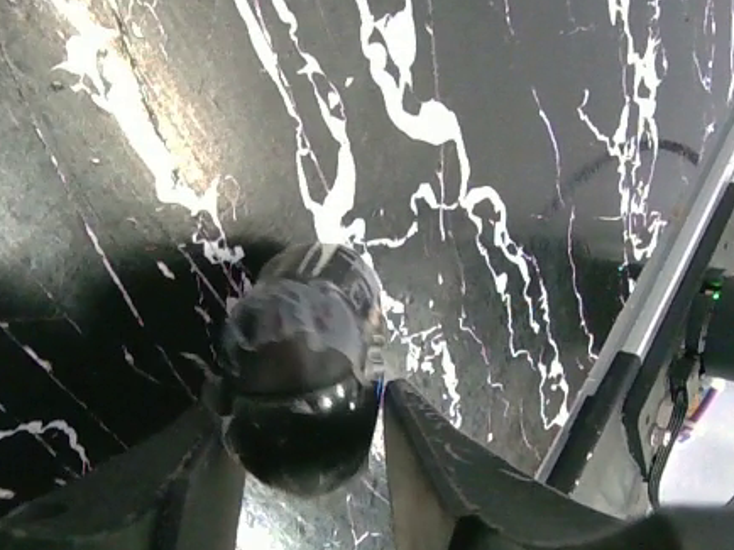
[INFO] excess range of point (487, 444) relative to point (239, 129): 11.2 cm.
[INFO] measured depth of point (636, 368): 36.0 cm.
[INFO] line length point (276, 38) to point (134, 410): 8.5 cm.
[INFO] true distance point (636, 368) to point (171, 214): 30.0 cm.
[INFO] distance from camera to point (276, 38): 14.5 cm.
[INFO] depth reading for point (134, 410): 13.0 cm.
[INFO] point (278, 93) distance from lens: 14.8 cm.
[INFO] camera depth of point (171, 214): 13.1 cm.
